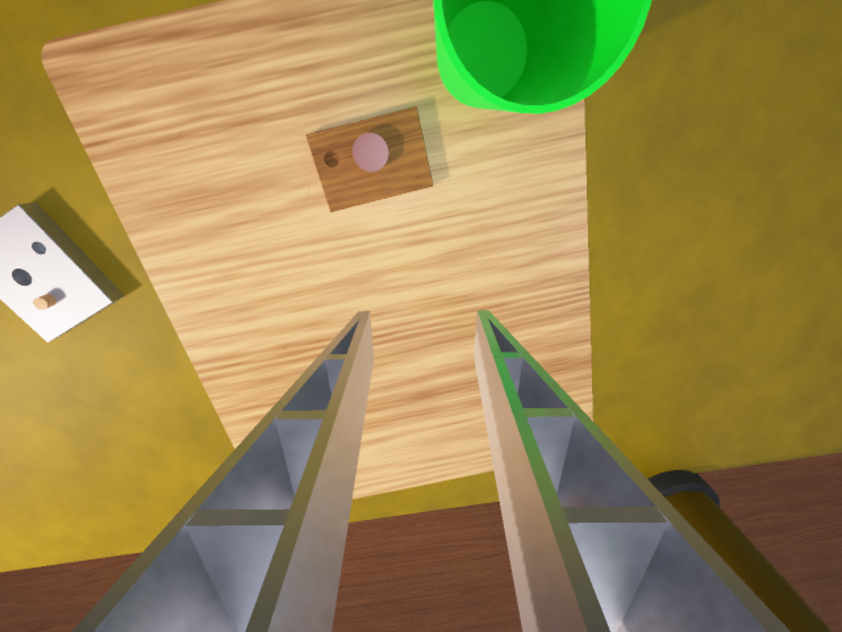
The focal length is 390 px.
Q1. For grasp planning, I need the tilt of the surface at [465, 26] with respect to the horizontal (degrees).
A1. approx. 0 degrees

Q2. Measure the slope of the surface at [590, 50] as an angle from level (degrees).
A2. approx. 83 degrees

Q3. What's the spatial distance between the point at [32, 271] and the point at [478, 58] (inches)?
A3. approx. 13 inches

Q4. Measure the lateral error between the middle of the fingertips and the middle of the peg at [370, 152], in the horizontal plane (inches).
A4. approx. 2 inches

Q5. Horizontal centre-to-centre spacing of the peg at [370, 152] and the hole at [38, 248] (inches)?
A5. approx. 9 inches

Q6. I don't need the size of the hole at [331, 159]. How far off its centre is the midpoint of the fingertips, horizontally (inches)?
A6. approx. 3 inches

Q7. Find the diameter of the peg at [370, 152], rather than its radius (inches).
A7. approx. 1 inch

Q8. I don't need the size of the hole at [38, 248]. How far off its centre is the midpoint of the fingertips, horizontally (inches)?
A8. approx. 10 inches

